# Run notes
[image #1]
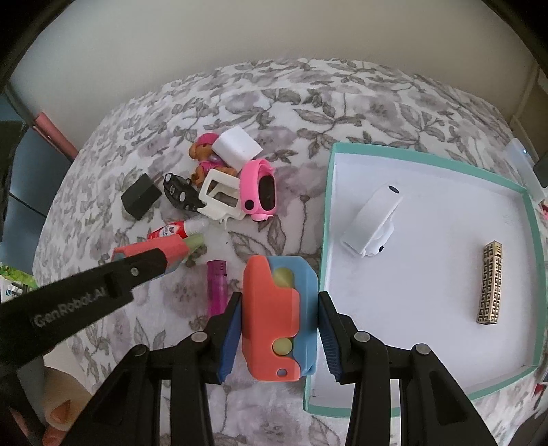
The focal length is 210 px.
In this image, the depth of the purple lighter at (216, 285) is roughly 17.9 centimetres.
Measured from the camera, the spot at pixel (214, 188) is 20.2 centimetres away.
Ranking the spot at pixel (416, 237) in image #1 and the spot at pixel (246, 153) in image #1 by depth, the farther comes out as the spot at pixel (246, 153) in image #1.
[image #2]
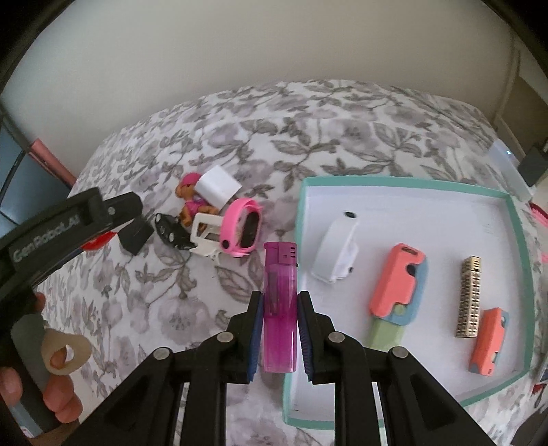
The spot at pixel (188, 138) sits 34.2 centimetres from the camera.
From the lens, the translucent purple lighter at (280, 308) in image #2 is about 11.4 centimetres away.
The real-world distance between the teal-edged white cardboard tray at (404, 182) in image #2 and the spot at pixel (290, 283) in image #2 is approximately 16.6 centimetres.
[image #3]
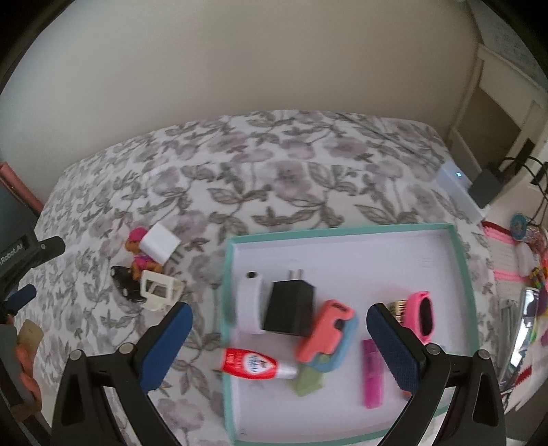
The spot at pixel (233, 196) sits 29.1 centimetres from the camera.
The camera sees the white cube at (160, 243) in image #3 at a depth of 23.1 centimetres.
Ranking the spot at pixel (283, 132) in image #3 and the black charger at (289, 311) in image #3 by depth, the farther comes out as the spot at pixel (283, 132) in image #3.
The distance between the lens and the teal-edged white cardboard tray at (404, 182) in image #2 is 18.6 centimetres.
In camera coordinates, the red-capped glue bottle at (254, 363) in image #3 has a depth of 16.3 centimetres.
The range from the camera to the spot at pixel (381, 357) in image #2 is 6.6 centimetres.
